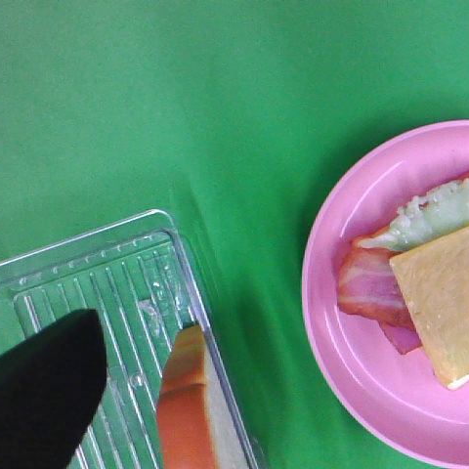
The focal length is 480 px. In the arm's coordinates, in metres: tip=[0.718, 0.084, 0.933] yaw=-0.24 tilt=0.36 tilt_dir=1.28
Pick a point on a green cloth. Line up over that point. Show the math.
Green cloth: pixel (220, 114)
Spot straight below the gripper: (285, 260)
Error right in the picture ≈ -0.044 m
Error up in the picture ≈ 0.096 m
Picture right, in the arm's axes = (cos(yaw), sin(yaw)) = (cos(-0.24), sin(-0.24)) = (0.971, -0.238)
Picture up, in the arm's axes = (-sin(yaw), cos(yaw)) = (0.238, 0.971)
Move = error right × picture right + error up × picture up = -0.044 × (0.971, -0.238) + 0.096 × (0.238, 0.971) = (-0.020, 0.104) m
Target = tip + move = (0.718, 0.084) + (-0.020, 0.104) = (0.698, 0.188) m
Length of the move = √((-0.020)² + 0.104²) = 0.106 m
Lined up before the move (within 0.02 m)? 0.106 ≥ 0.02, so no
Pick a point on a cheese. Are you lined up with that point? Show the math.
Cheese: pixel (454, 278)
Spot straight below the gripper: (285, 260)
Error right in the picture ≈ 0.100 m
Error up in the picture ≈ -0.006 m
Picture right, in the arm's axes = (cos(yaw), sin(yaw)) = (cos(-0.24), sin(-0.24)) = (0.971, -0.238)
Picture up, in the arm's axes = (-sin(yaw), cos(yaw)) = (0.238, 0.971)
Move = error right × picture right + error up × picture up = 0.100 × (0.971, -0.238) + (-0.006) × (0.238, 0.971) = (0.096, -0.030) m
Target = tip + move = (0.718, 0.084) + (0.096, -0.030) = (0.814, 0.054) m
Length of the move = √(0.096² + (-0.030)²) = 0.101 m
Lined up (within 0.02 m)? 0.101 ≥ 0.02, so no
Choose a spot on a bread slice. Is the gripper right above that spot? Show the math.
Bread slice: pixel (198, 437)
Spot straight below the gripper: (285, 260)
Error right in the picture ≈ -0.035 m
Error up in the picture ≈ -0.056 m
Picture right, in the arm's axes = (cos(yaw), sin(yaw)) = (cos(-0.24), sin(-0.24)) = (0.971, -0.238)
Picture up, in the arm's axes = (-sin(yaw), cos(yaw)) = (0.238, 0.971)
Move = error right × picture right + error up × picture up = -0.035 × (0.971, -0.238) + (-0.056) × (0.238, 0.971) = (-0.047, -0.046) m
Target = tip + move = (0.718, 0.084) + (-0.047, -0.046) = (0.671, 0.038) m
Length of the move = √((-0.047)² + (-0.046)²) = 0.066 m
Lined up (within 0.02 m)? 0.066 ≥ 0.02, so no
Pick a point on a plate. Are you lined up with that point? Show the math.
Plate: pixel (448, 429)
Spot straight below the gripper: (285, 260)
Error right in the picture ≈ 0.104 m
Error up in the picture ≈ -0.103 m
Picture right, in the arm's axes = (cos(yaw), sin(yaw)) = (cos(-0.24), sin(-0.24)) = (0.971, -0.238)
Picture up, in the arm's axes = (-sin(yaw), cos(yaw)) = (0.238, 0.971)
Move = error right × picture right + error up × picture up = 0.104 × (0.971, -0.238) + (-0.103) × (0.238, 0.971) = (0.076, -0.125) m
Target = tip + move = (0.718, 0.084) + (0.076, -0.125) = (0.794, -0.041) m
Length of the move = √(0.076² + (-0.125)²) = 0.146 m
Lined up (within 0.02 m)? 0.146 ≥ 0.02, so no
